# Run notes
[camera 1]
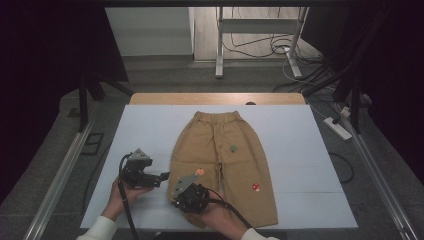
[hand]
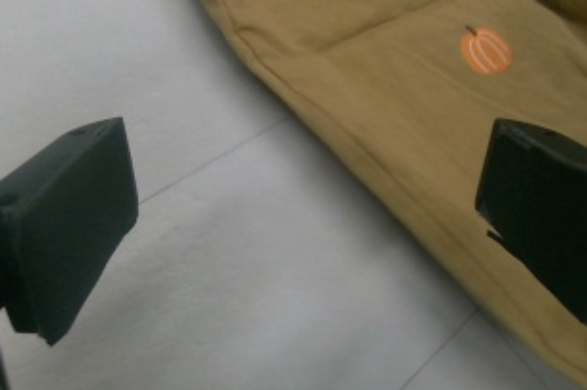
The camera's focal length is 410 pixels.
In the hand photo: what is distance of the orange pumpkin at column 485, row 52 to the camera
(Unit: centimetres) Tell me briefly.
About 18.4 cm.
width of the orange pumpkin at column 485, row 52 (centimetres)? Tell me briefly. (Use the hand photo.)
I'd say 2.4 cm.
